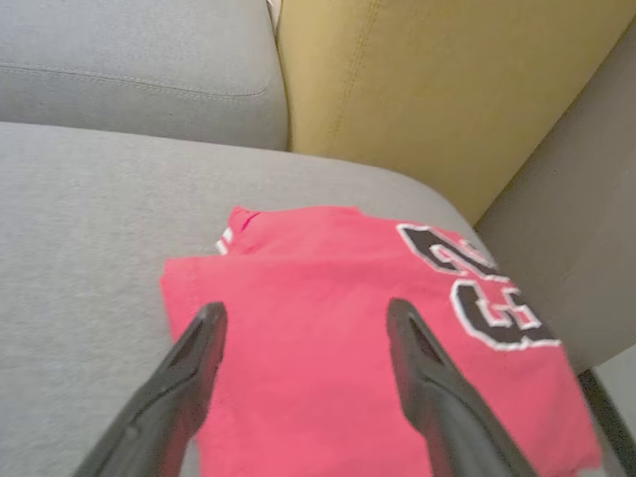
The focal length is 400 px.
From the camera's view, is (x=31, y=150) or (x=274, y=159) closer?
(x=31, y=150)

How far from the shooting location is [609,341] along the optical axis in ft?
2.097

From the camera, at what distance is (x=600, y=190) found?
0.475m

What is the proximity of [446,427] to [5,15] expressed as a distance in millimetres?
605

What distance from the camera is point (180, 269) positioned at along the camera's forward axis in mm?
197

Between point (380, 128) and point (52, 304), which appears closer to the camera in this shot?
point (52, 304)

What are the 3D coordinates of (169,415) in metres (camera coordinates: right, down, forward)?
(-0.027, 0.031, 0.067)

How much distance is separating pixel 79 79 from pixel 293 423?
0.458m

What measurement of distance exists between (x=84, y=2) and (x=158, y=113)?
0.589 feet

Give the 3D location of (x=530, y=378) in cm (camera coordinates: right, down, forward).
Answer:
(10.0, 6.6, 18.4)

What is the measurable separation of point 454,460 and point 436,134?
0.467 meters

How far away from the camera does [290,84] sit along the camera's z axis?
1.948ft

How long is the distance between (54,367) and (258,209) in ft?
0.557

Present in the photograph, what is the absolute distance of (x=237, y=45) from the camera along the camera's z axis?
1.841 feet

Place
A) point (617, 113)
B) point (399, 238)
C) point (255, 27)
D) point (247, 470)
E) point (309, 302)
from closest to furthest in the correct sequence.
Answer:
point (247, 470), point (309, 302), point (399, 238), point (617, 113), point (255, 27)

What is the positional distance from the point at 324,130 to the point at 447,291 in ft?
1.118

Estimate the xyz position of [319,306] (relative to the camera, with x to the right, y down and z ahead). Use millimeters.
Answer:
(0, 32, 185)

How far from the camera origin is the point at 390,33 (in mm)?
411

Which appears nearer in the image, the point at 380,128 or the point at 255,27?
the point at 380,128

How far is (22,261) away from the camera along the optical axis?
0.211 meters

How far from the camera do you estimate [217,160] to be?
1.130 ft

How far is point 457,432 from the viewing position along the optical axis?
6.9 cm

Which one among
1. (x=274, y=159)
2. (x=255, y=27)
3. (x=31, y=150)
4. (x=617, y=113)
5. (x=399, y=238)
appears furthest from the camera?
(x=255, y=27)
